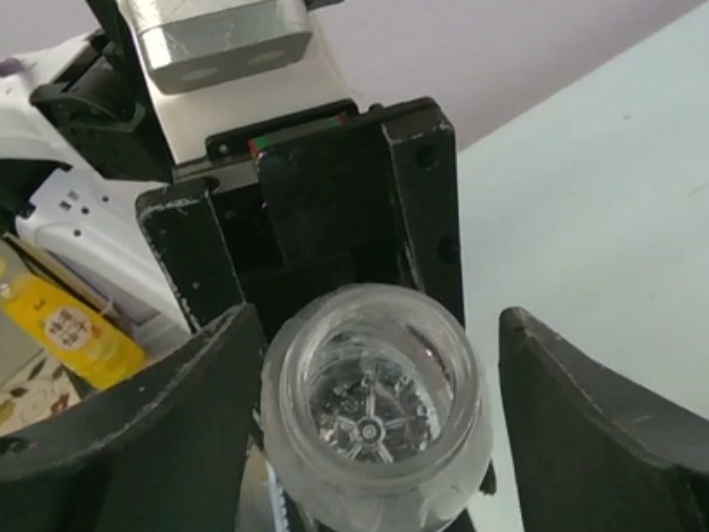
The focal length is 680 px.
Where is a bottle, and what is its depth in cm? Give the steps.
Pixel: (75, 334)
Endpoints: (38, 342), (72, 298)
Apparent span = sqrt((72 - 38)^2 + (342 - 298)^2) = 56 px
Actual span: about 5.9 cm
Distance from the camera = focal length * actual span / apparent span = 680 * 5.9 / 56 = 71.6 cm
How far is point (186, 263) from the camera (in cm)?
20.1
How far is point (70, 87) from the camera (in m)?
0.327
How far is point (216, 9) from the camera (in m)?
0.163
